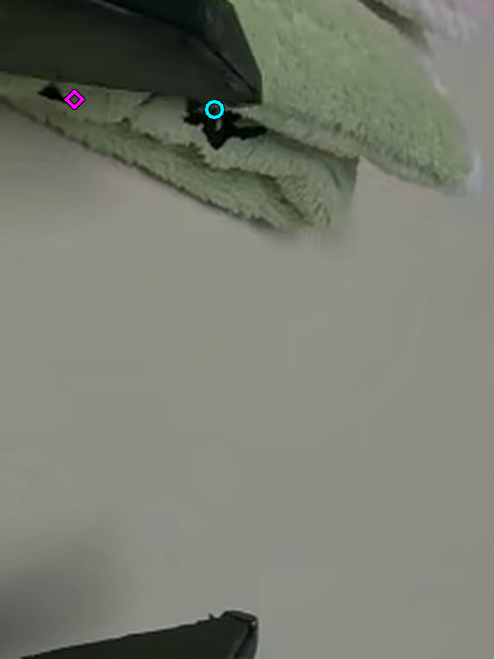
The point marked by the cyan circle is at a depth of 15 centimetres.
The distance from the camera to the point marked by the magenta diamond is 14 centimetres.
